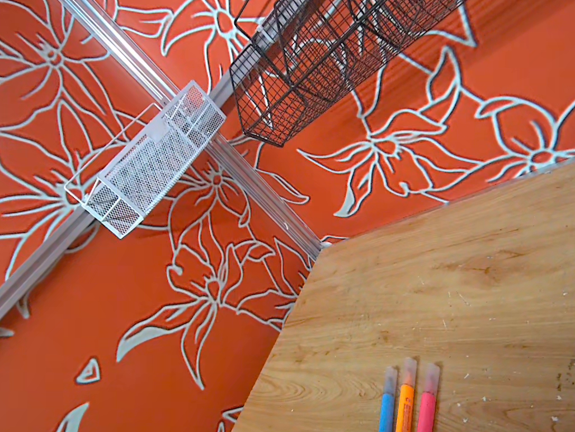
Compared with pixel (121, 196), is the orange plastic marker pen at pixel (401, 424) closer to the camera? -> yes
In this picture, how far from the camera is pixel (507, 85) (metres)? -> Roughly 0.519 metres from the viewpoint.
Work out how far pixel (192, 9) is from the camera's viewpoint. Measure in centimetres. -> Roughly 66.0 centimetres.
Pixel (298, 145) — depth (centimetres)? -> 76.4 centimetres or so.
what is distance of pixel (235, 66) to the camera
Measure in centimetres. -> Roughly 64.6 centimetres.
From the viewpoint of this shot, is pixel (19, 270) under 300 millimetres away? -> no
